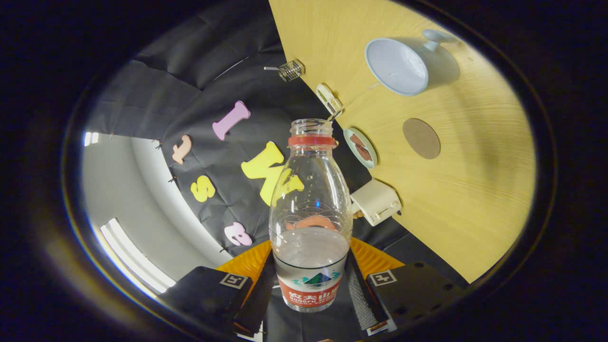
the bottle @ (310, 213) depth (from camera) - 9.0 centimeters.
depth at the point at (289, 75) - 51.3 centimeters.
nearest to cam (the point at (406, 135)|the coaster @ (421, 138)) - The coaster @ (421, 138).
